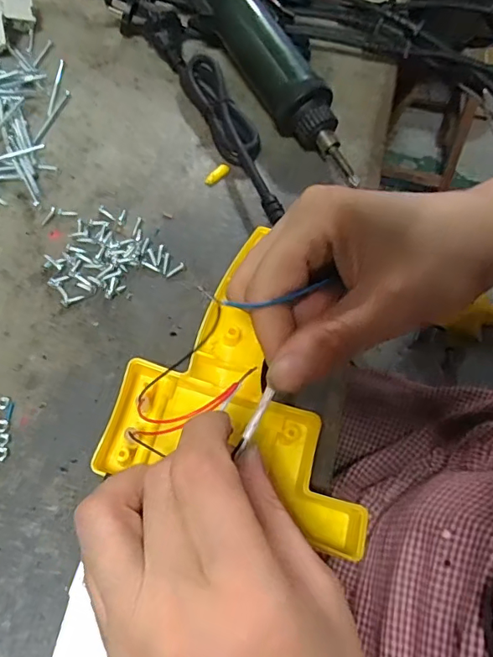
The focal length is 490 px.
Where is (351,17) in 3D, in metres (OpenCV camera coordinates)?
(0.087, -0.279, 0.464)

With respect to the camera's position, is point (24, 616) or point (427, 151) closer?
point (24, 616)

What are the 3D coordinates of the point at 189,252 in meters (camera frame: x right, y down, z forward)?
(-0.042, -0.050, 0.324)

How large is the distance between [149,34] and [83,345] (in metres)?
0.295

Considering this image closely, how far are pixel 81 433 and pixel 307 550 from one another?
0.439 feet

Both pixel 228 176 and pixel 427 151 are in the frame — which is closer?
pixel 228 176

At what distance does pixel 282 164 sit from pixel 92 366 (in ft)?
0.707

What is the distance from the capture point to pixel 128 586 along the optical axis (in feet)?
0.473

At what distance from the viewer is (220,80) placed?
391mm

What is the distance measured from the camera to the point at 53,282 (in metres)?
0.293

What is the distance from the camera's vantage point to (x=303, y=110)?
14.45 inches

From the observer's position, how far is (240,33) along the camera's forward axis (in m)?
0.387

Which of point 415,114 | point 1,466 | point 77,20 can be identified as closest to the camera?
point 1,466

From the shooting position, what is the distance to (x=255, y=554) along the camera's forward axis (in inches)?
5.40

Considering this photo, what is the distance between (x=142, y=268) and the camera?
310mm

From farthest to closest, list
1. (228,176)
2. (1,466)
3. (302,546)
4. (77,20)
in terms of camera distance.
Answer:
(77,20) → (228,176) → (1,466) → (302,546)

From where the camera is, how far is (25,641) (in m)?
0.203

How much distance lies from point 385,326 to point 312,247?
40mm

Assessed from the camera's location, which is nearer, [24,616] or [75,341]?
[24,616]

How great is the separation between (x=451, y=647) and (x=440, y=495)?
92mm

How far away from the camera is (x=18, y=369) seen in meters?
0.264

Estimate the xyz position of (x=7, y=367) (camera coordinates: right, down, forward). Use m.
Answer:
(-0.139, 0.023, 0.264)
